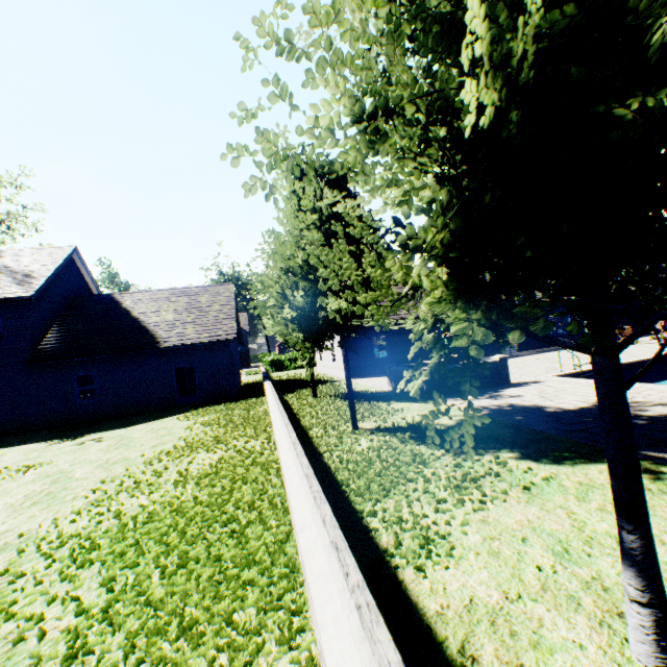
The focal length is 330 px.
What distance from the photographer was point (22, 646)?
3.05m

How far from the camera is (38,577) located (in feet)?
13.4

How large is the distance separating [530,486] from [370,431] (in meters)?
4.11

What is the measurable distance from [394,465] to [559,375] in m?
10.4

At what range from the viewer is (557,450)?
586cm

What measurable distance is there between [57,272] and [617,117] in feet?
86.1

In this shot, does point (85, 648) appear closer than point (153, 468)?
Yes

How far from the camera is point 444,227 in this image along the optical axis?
2.08 meters

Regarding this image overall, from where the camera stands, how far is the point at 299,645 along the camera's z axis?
267 cm

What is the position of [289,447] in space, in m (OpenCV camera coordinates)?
(-0.70, 1.79, 5.24)

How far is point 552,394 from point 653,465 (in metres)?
5.48

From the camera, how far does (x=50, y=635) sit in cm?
315

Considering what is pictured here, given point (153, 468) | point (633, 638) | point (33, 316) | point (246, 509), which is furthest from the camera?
point (33, 316)

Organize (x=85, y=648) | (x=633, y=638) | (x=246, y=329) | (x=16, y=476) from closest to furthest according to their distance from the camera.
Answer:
(x=633, y=638) < (x=85, y=648) < (x=16, y=476) < (x=246, y=329)

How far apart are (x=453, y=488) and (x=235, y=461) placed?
184 inches

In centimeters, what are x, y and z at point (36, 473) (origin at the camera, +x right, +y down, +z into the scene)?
(-783, 370, 880)

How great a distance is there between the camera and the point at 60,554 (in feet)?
14.6

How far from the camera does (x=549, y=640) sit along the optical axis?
8.07 feet

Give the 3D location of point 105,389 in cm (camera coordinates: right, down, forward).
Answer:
(-1248, 306, 1828)

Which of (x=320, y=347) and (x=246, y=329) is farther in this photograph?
(x=246, y=329)

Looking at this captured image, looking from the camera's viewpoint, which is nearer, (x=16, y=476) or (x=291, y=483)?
(x=291, y=483)

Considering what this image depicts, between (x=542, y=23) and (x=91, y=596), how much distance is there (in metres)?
6.08

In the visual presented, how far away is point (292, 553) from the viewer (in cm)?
385
